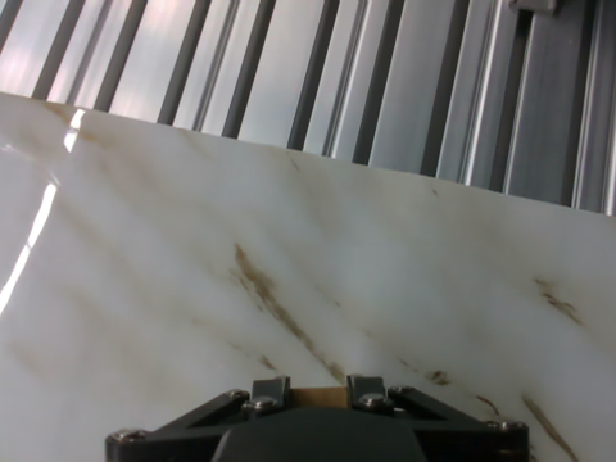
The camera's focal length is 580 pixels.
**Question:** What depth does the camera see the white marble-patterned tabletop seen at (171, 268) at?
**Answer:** roughly 31.9 cm

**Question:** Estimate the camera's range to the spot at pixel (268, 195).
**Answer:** roughly 32.7 cm

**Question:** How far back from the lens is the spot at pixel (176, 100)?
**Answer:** roughly 34.8 cm

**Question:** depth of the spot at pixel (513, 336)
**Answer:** roughly 29.9 cm

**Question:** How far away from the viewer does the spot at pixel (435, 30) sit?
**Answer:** roughly 35.0 cm

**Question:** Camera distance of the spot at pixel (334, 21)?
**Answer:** roughly 35.6 cm

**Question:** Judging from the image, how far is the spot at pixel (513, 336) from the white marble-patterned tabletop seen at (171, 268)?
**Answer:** roughly 18.6 cm

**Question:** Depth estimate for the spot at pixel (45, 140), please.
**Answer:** roughly 34.3 cm

